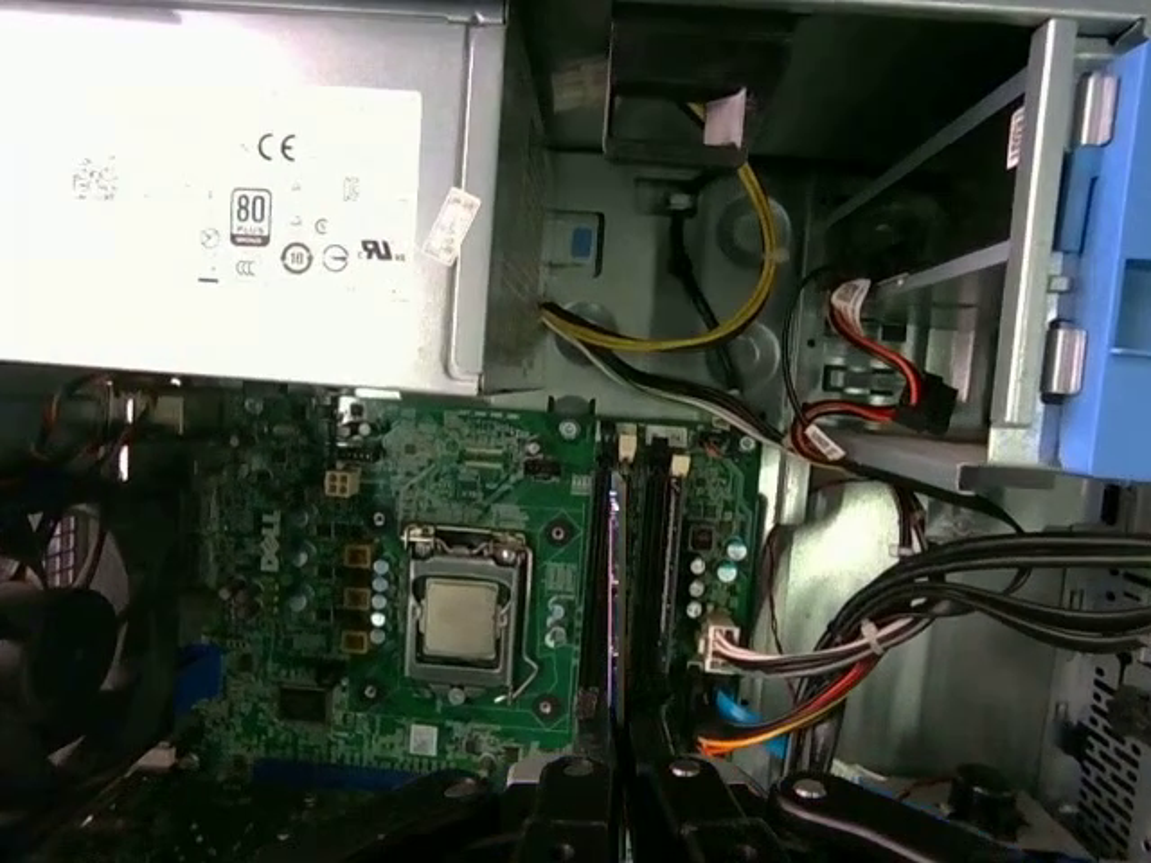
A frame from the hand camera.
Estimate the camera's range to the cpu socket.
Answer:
0.293 meters
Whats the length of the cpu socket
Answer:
0.066 meters
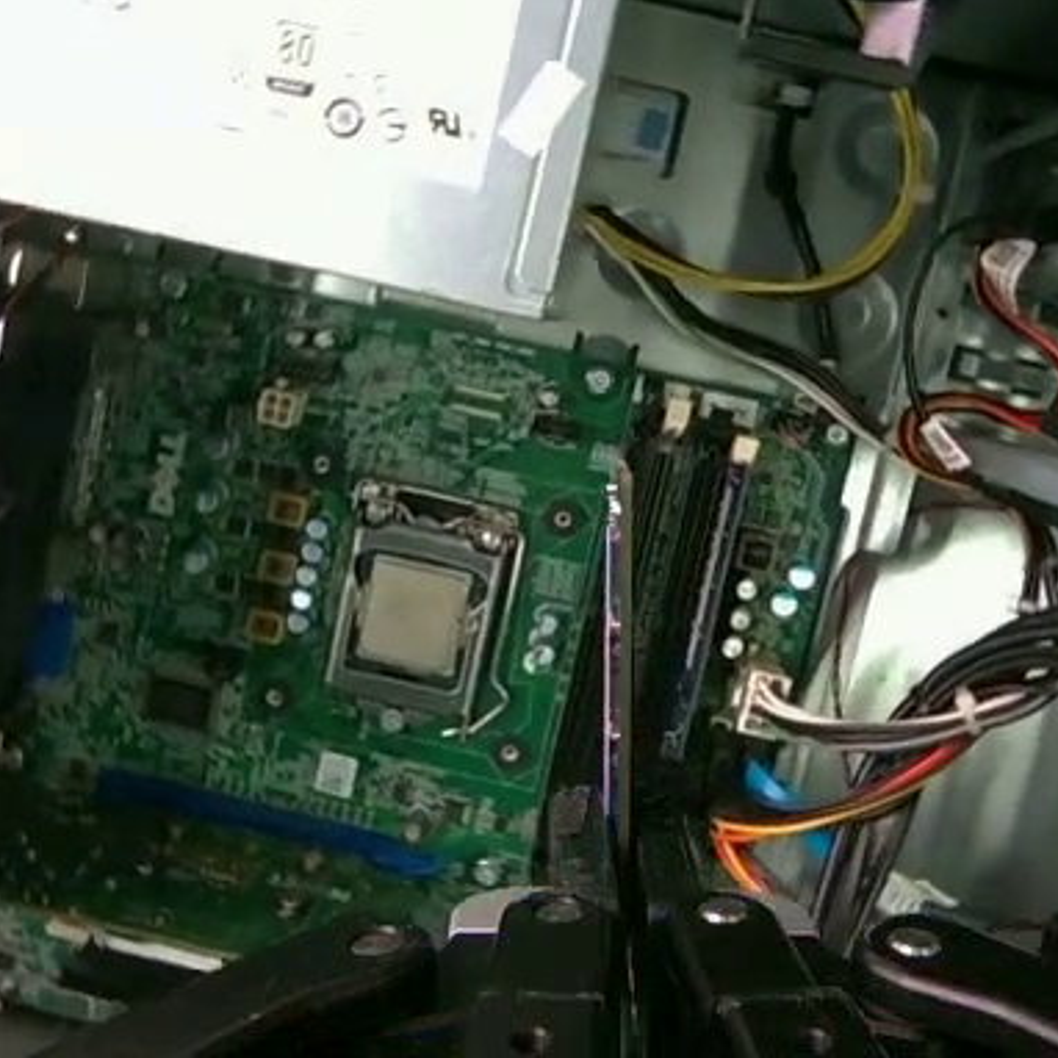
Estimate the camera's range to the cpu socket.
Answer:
0.330 meters
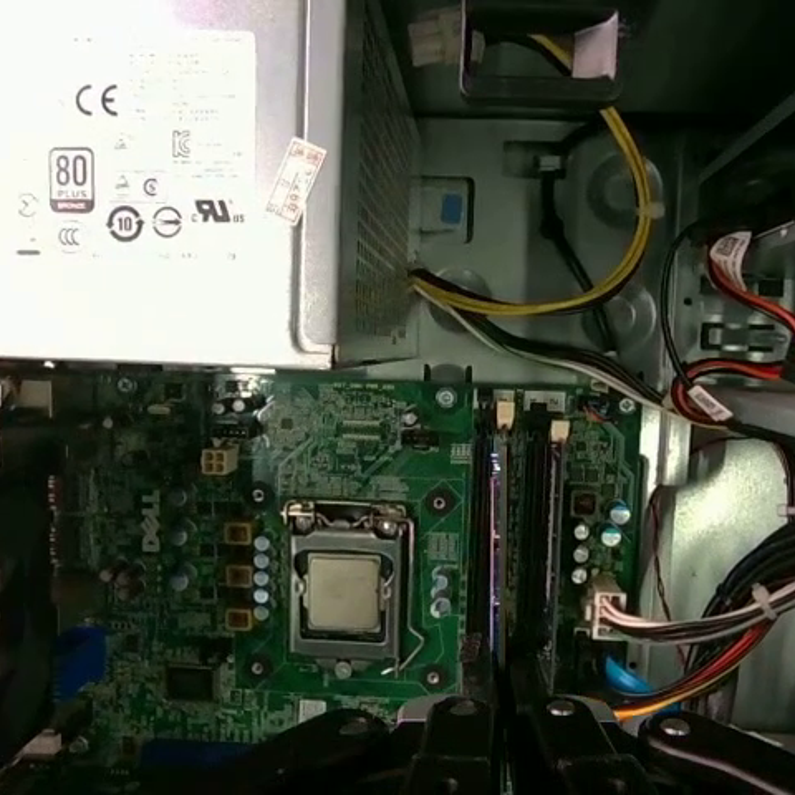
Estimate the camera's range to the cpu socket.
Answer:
0.267 meters
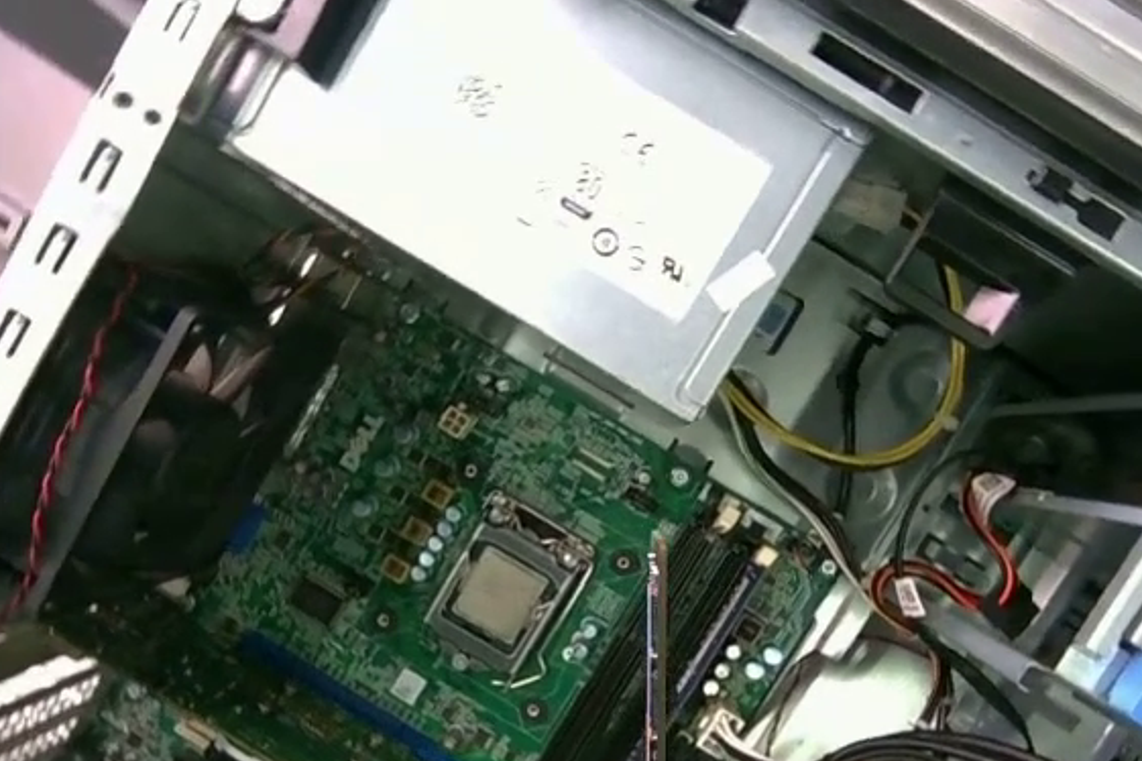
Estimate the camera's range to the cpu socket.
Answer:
0.338 meters
